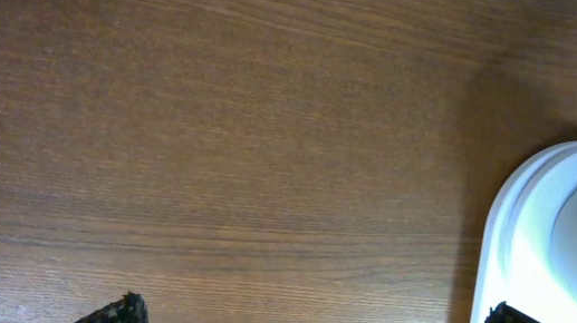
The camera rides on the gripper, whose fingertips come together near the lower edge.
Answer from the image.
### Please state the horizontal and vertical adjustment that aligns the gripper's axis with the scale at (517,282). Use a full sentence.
To line the gripper up with the scale at (517,282) in its own frame, it should move 13.9 cm right and 9.8 cm down.

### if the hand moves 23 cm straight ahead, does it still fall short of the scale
no

